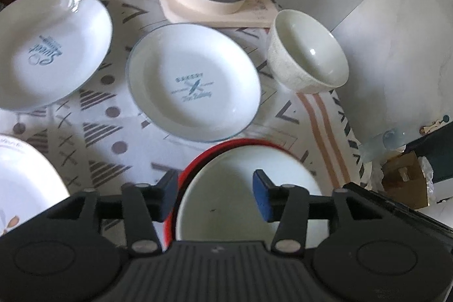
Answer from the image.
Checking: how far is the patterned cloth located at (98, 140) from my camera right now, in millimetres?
~255 mm

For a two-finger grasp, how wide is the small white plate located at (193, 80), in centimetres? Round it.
~17 cm

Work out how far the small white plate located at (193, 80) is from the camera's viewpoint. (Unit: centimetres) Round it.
~33 cm

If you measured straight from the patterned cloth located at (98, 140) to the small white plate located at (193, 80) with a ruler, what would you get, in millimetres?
~149 mm

